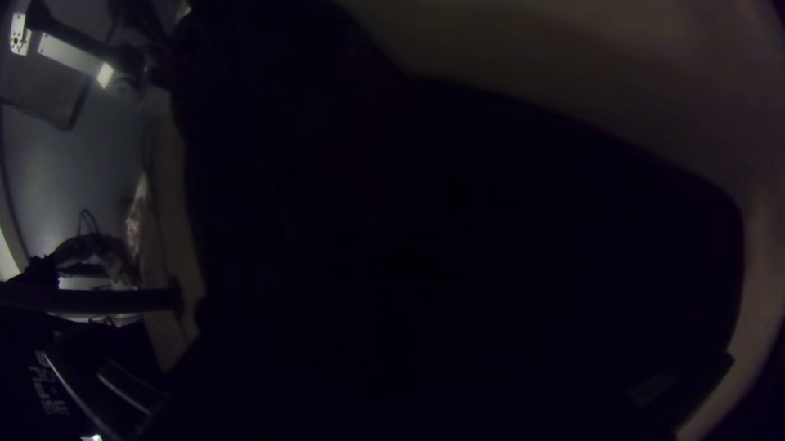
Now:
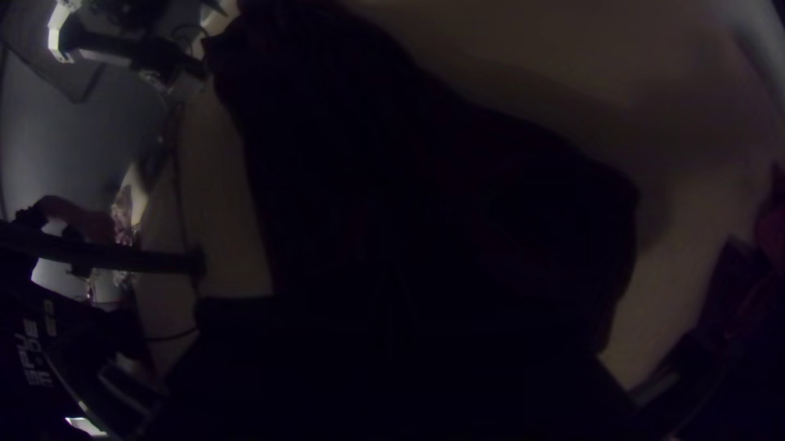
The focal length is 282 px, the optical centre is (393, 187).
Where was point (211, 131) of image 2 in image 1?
[175, 146]
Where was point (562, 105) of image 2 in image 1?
[616, 67]
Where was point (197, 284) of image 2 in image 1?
[180, 317]
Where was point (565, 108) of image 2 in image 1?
[622, 71]
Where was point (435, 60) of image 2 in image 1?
[402, 13]
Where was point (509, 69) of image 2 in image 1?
[521, 12]
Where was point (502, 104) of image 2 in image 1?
[516, 69]
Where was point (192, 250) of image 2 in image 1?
[171, 280]
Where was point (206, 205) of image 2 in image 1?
[175, 232]
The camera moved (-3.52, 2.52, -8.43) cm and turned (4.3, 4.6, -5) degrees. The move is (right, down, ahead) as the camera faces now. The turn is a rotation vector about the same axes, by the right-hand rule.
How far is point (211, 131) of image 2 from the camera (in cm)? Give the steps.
In image 1: (175, 146)
Lens distortion: too large to triangulate
Depth by eye ≈ 35.6 cm
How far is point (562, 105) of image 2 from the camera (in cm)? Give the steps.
In image 1: (616, 67)
Lens distortion: too large to triangulate
Depth by eye ≈ 17.9 cm
